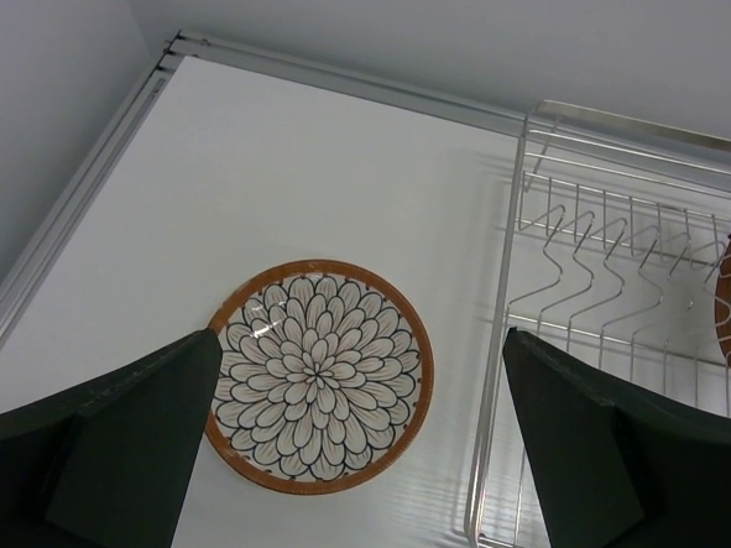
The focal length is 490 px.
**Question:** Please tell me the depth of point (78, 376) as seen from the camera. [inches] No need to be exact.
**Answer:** about 17in

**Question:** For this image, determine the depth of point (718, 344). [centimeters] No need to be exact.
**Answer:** about 47cm

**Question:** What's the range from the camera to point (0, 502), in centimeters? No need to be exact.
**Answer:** about 7cm

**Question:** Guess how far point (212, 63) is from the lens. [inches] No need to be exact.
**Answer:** about 24in

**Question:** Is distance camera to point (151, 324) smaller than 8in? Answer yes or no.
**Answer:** no

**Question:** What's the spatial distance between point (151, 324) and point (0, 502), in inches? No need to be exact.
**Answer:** about 17in

